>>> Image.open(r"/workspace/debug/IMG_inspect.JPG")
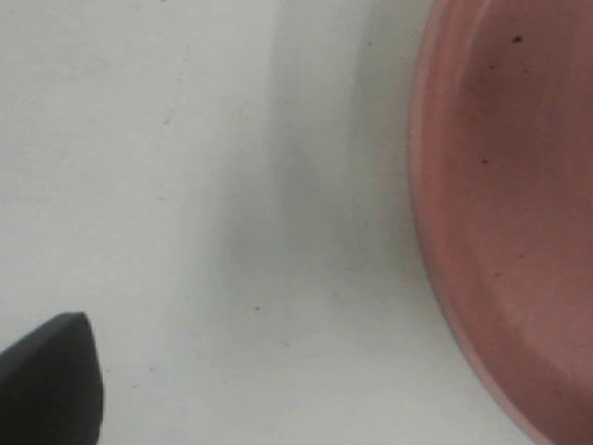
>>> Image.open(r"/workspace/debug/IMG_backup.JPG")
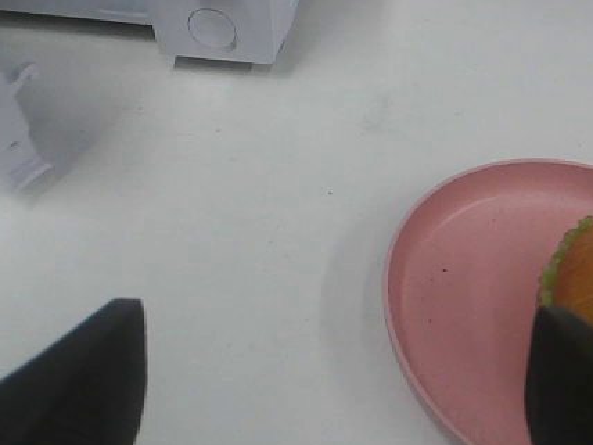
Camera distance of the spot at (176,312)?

roughly 0.401 metres

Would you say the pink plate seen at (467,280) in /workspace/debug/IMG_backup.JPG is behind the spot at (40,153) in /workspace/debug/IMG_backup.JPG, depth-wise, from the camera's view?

no

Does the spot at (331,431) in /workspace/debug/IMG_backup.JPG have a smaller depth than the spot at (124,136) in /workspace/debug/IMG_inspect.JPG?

no

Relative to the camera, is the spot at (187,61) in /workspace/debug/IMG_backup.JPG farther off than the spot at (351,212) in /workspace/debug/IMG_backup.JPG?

yes

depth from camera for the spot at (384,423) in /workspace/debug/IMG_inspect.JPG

roughly 0.211 metres

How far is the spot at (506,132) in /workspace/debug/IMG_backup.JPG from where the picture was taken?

roughly 0.481 metres

